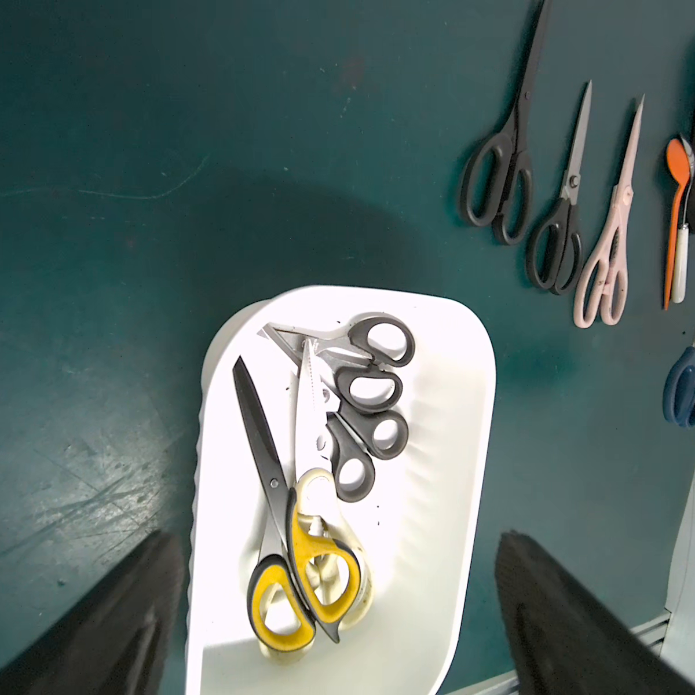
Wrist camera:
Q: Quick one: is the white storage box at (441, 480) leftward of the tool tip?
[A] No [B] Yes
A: [A]
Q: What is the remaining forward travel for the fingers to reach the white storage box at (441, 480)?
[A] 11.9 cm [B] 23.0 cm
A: [A]
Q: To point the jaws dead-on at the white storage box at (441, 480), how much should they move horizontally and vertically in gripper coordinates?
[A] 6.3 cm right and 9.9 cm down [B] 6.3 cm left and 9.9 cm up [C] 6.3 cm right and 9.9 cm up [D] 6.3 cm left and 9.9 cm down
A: [A]
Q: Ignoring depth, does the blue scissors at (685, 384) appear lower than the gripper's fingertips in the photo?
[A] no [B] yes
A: [A]
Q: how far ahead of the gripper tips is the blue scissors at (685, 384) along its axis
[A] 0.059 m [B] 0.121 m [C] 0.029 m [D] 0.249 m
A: [D]
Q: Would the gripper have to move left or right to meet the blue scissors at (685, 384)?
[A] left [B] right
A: [B]
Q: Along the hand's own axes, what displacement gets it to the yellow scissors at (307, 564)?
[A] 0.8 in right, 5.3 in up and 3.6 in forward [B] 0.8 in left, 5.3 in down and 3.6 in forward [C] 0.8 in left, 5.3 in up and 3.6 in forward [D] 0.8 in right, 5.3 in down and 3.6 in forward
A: [B]
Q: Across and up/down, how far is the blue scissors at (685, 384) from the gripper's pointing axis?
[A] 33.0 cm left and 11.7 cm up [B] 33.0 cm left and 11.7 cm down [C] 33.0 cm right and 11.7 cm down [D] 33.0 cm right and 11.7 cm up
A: [C]
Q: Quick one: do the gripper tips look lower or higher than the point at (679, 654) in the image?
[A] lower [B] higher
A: [B]
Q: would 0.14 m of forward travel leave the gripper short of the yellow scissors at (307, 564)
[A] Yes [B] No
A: [B]
